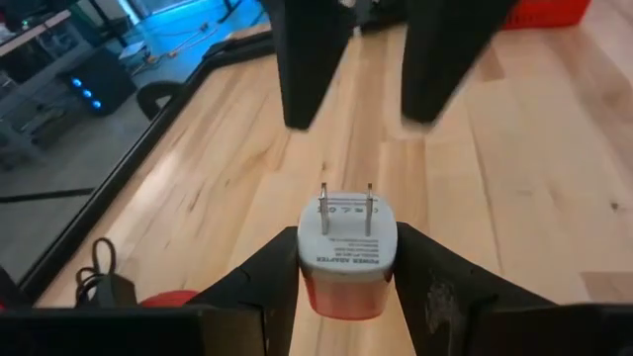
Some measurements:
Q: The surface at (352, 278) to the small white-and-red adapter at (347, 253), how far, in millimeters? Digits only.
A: 7
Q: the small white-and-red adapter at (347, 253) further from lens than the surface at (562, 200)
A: no
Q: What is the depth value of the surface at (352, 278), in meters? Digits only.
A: 0.087
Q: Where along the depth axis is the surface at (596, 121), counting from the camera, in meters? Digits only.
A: 0.267
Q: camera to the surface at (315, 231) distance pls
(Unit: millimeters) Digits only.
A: 95
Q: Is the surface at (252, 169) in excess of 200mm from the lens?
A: yes
